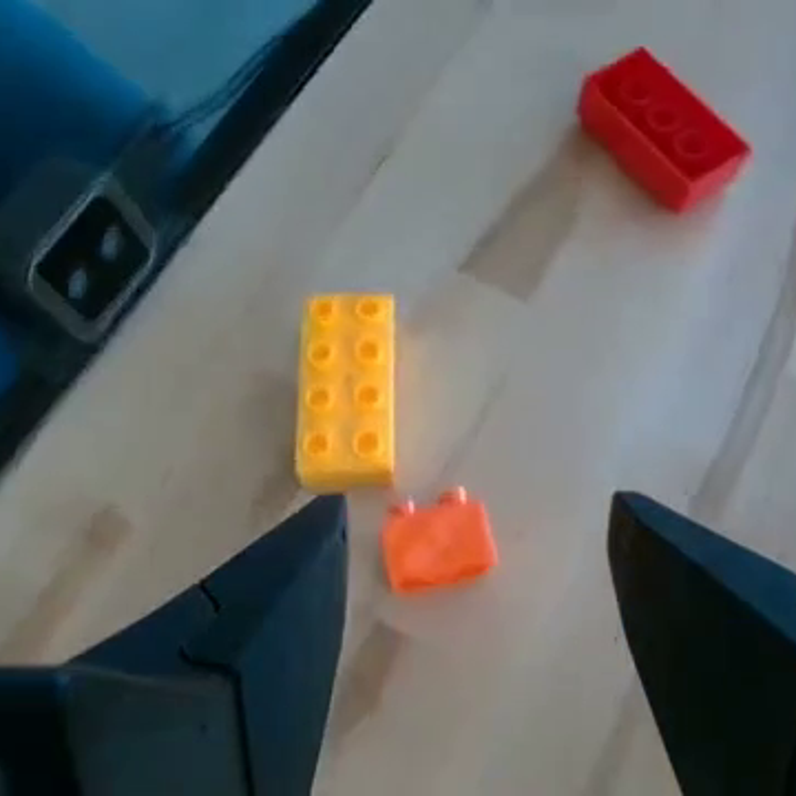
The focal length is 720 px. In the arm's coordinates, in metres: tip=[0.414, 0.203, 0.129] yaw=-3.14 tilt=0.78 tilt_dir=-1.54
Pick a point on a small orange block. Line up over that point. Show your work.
Small orange block: at (441, 551)
Where the gripper would land: (461, 626)
Error right in the image ≈ -0.007 m
Error up in the image ≈ 0.018 m
Image right, in the arm's axes = (cos(yaw), sin(yaw)) = (cos(-3.14), sin(-3.14)) = (-1.000, -0.002)
Image up, in the arm's axes = (-sin(yaw), cos(yaw)) = (0.002, -1.000)
Move = error right × image right + error up × image up = -0.007 × (-1.000, -0.002) + 0.018 × (0.002, -1.000) = (0.007, -0.018) m
Goal = tip + move = (0.414, 0.203) + (0.007, -0.018) = (0.421, 0.185) m
Length of the move = √(0.007² + (-0.018)²) = 0.019 m
Already lined up (within 0.02 m)? 0.019 < 0.02, so yes
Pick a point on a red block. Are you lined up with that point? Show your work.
Red block: at (673, 144)
Where the gripper would land: (461, 626)
Error right in the image ≈ 0.084 m
Error up in the image ≈ 0.174 m
Image right, in the arm's axes = (cos(yaw), sin(yaw)) = (cos(-3.14), sin(-3.14)) = (-1.000, -0.002)
Image up, in the arm's axes = (-sin(yaw), cos(yaw)) = (0.002, -1.000)
Move = error right × image right + error up × image up = 0.084 × (-1.000, -0.002) + 0.174 × (0.002, -1.000) = (-0.084, -0.174) m
Goal = tip + move = (0.414, 0.203) + (-0.084, -0.174) = (0.330, 0.029) m
Length of the move = √((-0.084)² + (-0.174)²) = 0.193 m
Lined up (within 0.02 m)? 0.193 ≥ 0.02, so no
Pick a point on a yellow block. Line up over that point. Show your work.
Yellow block: at (348, 323)
Where the gripper would land: (461, 626)
Error right in the image ≈ -0.038 m
Error up in the image ≈ 0.098 m
Image right, in the arm's axes = (cos(yaw), sin(yaw)) = (cos(-3.14), sin(-3.14)) = (-1.000, -0.002)
Image up, in the arm's axes = (-sin(yaw), cos(yaw)) = (0.002, -1.000)
Move = error right × image right + error up × image up = -0.038 × (-1.000, -0.002) + 0.098 × (0.002, -1.000) = (0.038, -0.098) m
Goal = tip + move = (0.414, 0.203) + (0.038, -0.098) = (0.452, 0.105) m
Length of the move = √(0.038² + (-0.098)²) = 0.105 m
Already lined up (within 0.02 m)? 0.105 ≥ 0.02, so no
